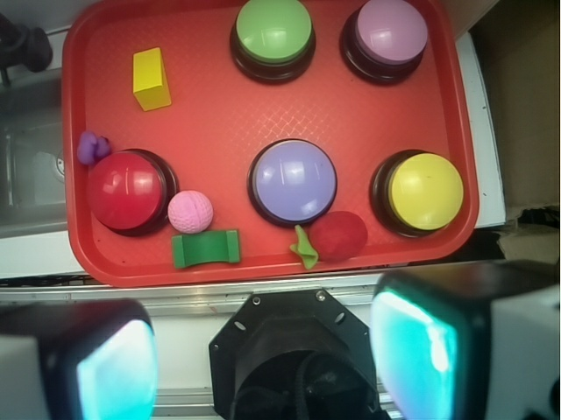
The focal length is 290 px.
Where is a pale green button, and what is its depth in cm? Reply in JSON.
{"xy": [273, 29], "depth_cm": 28.9}
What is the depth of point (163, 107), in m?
0.32
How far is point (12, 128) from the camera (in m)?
0.33
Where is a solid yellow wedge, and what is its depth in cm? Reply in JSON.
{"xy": [151, 79], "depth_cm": 30.1}
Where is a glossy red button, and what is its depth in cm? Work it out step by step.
Position in the image: (128, 189)
Opposite edges: (119, 152), (135, 230)
Size in pixels = √((135 - 119)² + (230 - 152)²) = 80 px
Real size ≈ 8.2 cm
Depth = focal length × real size / size in pixels = 290 × 8.2 / 80 = 29.7 cm
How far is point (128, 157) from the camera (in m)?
0.29
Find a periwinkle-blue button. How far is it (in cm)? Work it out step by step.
Position in the image: (294, 182)
Opposite edges: (249, 183), (337, 183)
Size in pixels = 337 - 249 = 88 px
Real size ≈ 9.1 cm
Depth = focal length × real size / size in pixels = 290 × 9.1 / 88 = 30.0 cm
